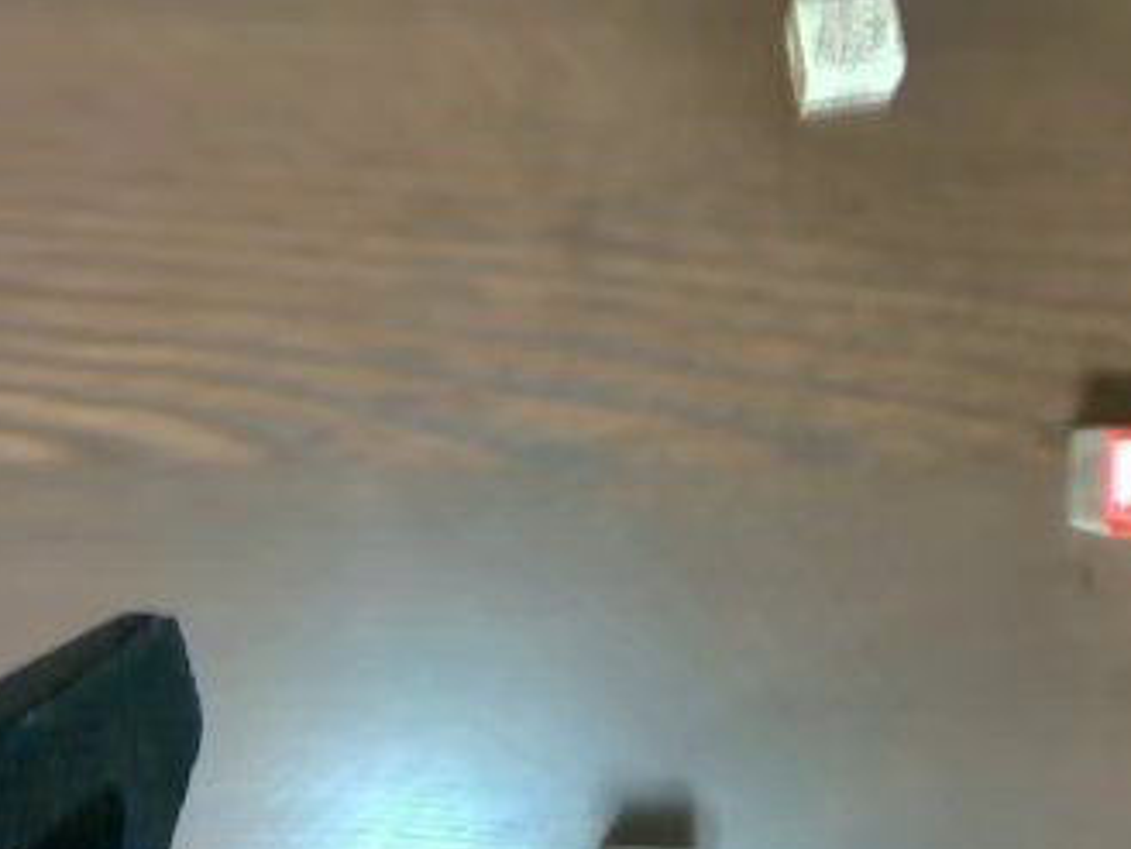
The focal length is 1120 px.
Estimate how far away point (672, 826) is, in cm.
33.3
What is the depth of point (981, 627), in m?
0.342
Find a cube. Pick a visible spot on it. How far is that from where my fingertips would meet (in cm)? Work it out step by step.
Where the fingertips would meet: at (684, 675), depth ≈ 9.5 cm
Cube: at (843, 18), depth ≈ 33.4 cm
Ahead = object depth − fingertip depth = 33.4 − 9.5 = 23.9 cm
Right of the fingertips ≈ 4.5 cm
Down from the fingertips ≈ -11.2 cm
Straight-line distance = √(ahead² + right² + down²) = √(23.9² + 4.5² + (-11.2)²) = 26.8 cm
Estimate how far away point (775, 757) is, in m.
0.336
